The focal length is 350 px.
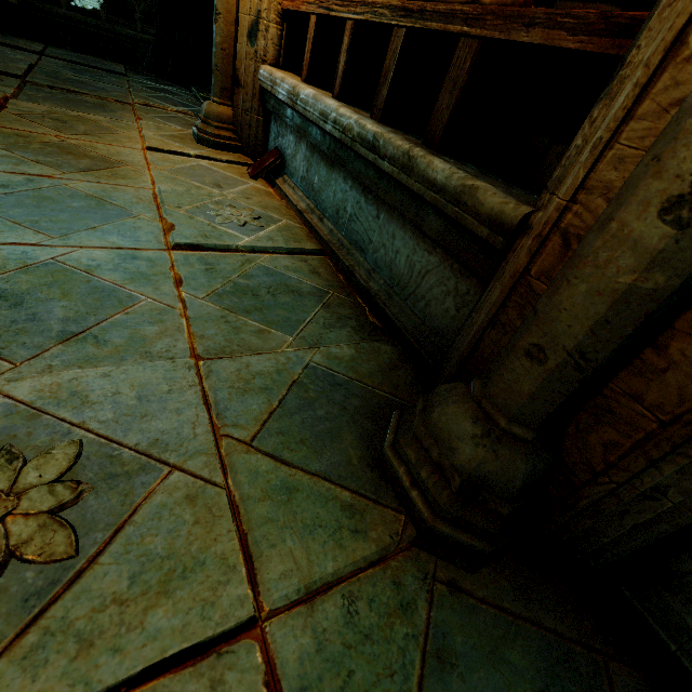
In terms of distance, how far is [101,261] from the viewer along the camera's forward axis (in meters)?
1.70

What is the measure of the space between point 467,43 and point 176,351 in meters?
1.76

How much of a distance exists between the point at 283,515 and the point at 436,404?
558 mm

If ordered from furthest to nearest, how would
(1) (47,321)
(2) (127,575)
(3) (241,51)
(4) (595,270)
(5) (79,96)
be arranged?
(5) (79,96) > (3) (241,51) > (1) (47,321) > (2) (127,575) > (4) (595,270)

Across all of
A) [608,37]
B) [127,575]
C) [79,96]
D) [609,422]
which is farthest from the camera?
[79,96]

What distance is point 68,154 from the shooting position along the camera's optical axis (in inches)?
101

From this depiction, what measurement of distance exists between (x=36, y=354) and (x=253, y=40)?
3367mm

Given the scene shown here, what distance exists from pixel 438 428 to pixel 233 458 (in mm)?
643

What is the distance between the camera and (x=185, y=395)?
1.20 metres

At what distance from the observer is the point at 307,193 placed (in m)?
2.91

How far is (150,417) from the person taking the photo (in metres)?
1.10

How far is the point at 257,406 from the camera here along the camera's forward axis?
1261 millimetres

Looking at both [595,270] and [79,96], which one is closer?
[595,270]

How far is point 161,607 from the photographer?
30.1 inches

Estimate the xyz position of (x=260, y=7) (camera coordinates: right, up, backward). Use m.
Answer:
(-0.73, 2.89, -2.95)

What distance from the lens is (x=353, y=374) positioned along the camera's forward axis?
60.3 inches

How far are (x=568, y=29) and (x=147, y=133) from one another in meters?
3.58

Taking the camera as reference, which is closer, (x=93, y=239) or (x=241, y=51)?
(x=93, y=239)

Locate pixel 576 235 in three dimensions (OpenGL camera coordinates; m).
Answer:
(0.62, 0.30, -0.92)

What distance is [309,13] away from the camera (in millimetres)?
2533

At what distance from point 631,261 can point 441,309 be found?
1079mm

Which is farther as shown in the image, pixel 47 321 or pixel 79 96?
pixel 79 96

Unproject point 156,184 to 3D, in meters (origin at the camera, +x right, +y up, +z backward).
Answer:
(-1.41, 1.20, -2.57)
